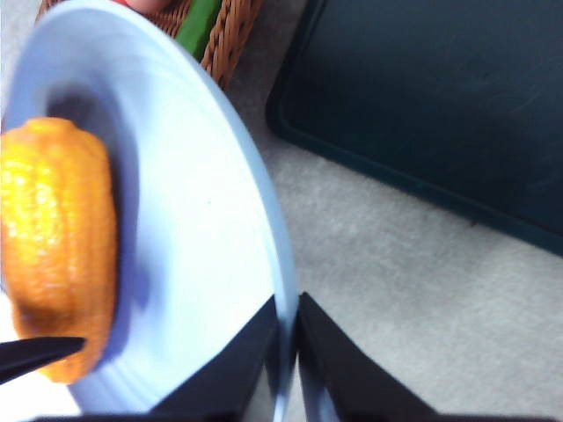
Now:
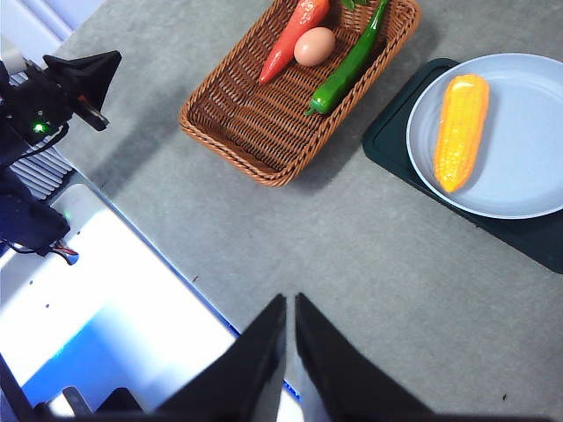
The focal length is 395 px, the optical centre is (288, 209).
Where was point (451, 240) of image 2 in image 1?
[435, 255]
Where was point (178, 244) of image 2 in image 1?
hidden
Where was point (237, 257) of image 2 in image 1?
hidden
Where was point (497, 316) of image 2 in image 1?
[533, 377]
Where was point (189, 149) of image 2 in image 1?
hidden
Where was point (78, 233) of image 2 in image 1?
out of view
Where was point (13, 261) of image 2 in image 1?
out of view
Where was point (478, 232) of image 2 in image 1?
[475, 232]
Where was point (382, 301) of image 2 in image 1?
hidden
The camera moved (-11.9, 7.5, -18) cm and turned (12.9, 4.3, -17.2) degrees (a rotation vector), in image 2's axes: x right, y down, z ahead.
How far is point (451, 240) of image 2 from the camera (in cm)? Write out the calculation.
In image 1: (435, 255)
Lens distortion: small
Without the rotation = (435, 255) rotated by (-12.9, -4.3, 17.2) degrees = (376, 386)
Disparity in y = 386 - 240 = 146 px
Pixels from centre = 386 - 209 = 177 px
Depth = (focal length * move down - pixels from centre * move ahead) / disparity = (395 * 7.5 - 177 * (-18)) / 146 = (2962.5 - (-3186)) / 146 = 6148.5 / 146 = 42.1 cm
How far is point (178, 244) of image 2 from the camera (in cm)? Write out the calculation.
In image 1: hidden, so can't triangulate
Depth by eye: about 50.8 cm
